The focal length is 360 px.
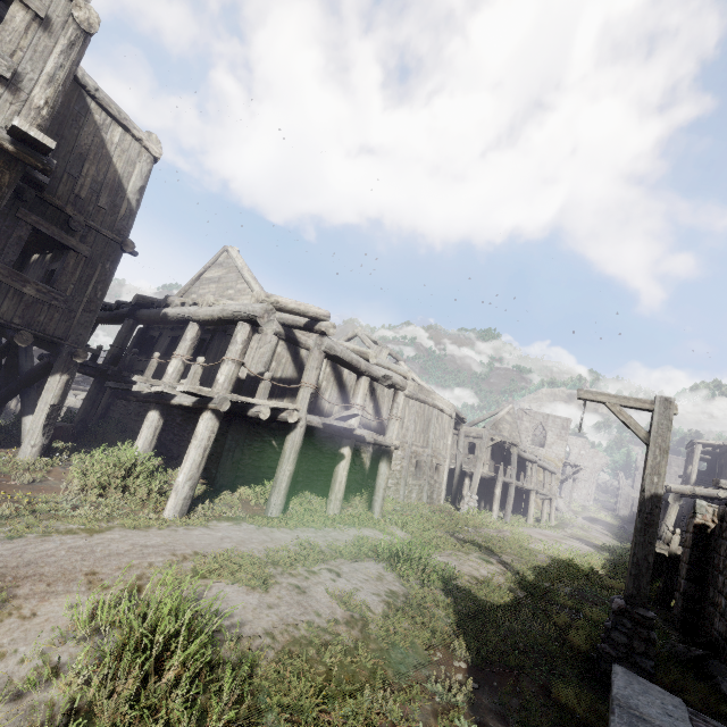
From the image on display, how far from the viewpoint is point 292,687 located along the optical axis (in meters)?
3.55

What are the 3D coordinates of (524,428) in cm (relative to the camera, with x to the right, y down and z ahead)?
(1993, 810, 4506)

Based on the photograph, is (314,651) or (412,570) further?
(412,570)

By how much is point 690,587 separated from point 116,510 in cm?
1461

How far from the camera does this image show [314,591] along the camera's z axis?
550 cm

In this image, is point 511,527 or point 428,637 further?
point 511,527

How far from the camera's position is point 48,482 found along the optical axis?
7.30 m

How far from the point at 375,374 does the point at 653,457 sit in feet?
24.6

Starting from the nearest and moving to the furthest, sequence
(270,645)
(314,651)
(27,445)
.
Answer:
(270,645) < (314,651) < (27,445)

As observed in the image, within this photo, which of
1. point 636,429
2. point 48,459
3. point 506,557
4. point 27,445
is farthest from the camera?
point 506,557

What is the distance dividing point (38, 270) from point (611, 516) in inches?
2594

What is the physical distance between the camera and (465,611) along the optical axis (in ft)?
20.8

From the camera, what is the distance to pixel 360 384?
1174cm

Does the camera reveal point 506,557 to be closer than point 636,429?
No

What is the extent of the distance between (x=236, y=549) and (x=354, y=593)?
206 cm

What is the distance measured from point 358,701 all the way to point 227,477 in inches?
297

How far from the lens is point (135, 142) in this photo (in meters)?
8.99

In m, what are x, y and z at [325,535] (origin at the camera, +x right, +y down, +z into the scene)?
(-0.86, 3.90, 8.23)

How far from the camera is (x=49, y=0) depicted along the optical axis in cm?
585

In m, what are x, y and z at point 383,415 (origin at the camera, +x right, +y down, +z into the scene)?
(0.90, 2.35, 16.55)

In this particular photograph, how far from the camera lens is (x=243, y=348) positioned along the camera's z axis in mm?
8375

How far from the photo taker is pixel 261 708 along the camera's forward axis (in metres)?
3.40

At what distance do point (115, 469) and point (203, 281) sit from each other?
33.3 feet
